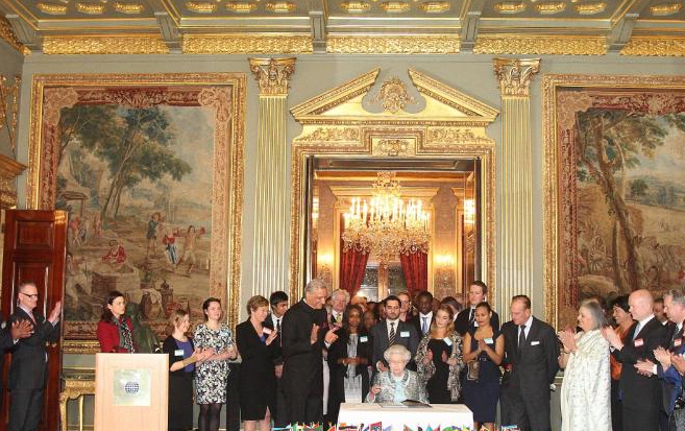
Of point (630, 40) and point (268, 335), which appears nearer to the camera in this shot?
point (268, 335)

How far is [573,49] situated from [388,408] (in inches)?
230

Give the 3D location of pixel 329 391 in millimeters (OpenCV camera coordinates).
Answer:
(-137, 1940, 8616)

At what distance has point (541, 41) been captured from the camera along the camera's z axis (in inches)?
390

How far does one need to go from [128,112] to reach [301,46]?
2344mm

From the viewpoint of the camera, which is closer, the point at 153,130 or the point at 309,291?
the point at 309,291

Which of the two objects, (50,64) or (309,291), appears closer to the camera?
(309,291)

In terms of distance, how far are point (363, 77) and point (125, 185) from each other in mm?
3261

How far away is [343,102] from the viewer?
9968 mm

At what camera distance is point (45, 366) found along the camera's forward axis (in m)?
7.94

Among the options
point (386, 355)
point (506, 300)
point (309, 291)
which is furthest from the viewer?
point (506, 300)

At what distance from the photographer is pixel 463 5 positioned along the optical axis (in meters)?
9.36

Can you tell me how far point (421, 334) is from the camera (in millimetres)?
8974

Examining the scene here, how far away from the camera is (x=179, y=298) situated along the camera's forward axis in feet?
32.0

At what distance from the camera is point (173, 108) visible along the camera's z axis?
10207 mm

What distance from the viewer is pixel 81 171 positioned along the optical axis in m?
10.2

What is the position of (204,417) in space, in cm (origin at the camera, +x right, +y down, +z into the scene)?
(-138, 204, 797)

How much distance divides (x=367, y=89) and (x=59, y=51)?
397 cm

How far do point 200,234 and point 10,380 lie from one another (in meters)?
2.92

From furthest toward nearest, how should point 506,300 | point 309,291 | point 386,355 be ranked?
point 506,300, point 309,291, point 386,355

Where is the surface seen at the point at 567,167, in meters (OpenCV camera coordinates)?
(2.82, -0.60, 9.71)

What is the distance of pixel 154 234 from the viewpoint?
9943 millimetres

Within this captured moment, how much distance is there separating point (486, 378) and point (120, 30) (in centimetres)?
633
